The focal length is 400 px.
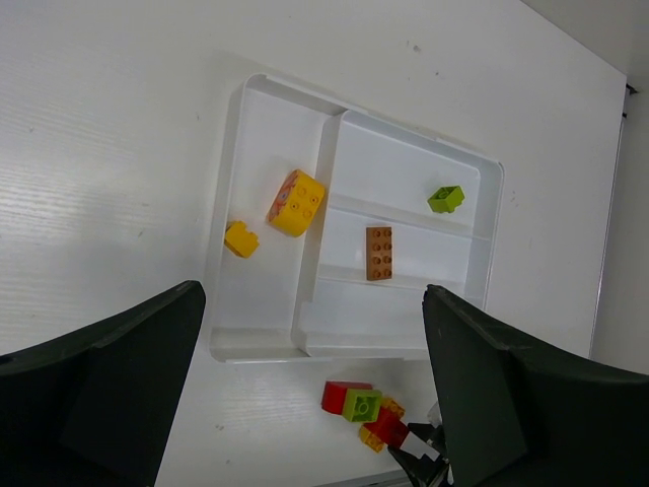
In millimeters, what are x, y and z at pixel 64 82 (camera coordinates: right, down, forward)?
(-213, -135, 322)

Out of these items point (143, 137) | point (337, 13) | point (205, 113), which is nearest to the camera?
point (143, 137)

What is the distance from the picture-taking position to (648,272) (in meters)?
0.754

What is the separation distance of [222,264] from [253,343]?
0.090 m

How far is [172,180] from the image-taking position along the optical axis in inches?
14.53

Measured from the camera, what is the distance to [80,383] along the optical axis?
77 mm

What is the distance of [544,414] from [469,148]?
547 millimetres

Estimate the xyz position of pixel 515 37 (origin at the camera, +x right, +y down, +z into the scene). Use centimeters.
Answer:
(28.7, -31.5, 59.2)

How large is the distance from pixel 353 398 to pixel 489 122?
0.428 metres

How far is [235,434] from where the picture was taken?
1.371 ft

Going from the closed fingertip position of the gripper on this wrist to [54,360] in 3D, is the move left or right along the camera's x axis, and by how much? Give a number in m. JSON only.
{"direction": "left", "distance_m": 0.045}

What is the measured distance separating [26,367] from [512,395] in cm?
8.8

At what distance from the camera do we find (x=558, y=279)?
692mm

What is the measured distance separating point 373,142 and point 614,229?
2.056ft

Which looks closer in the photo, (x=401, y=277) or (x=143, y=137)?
(x=143, y=137)

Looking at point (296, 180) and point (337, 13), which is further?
point (337, 13)

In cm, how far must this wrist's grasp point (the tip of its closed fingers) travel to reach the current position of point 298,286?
29.1

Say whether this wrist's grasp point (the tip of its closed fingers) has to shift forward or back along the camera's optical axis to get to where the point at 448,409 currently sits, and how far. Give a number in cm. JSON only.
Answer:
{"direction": "back", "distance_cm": 3.4}

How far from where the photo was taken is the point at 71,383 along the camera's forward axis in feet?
0.244

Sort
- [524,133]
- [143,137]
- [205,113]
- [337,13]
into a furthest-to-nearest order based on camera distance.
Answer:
1. [524,133]
2. [337,13]
3. [205,113]
4. [143,137]

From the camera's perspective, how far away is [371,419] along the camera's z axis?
45.8 cm

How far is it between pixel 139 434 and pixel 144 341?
2.4 centimetres

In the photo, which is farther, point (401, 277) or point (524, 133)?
point (524, 133)

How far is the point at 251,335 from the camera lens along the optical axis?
0.417 m

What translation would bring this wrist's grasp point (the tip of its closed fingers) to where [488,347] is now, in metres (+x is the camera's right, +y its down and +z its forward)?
(0.042, 0.005, -0.062)

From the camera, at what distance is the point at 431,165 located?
0.522 metres

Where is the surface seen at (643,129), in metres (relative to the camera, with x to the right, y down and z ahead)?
(0.642, -0.237, 0.793)
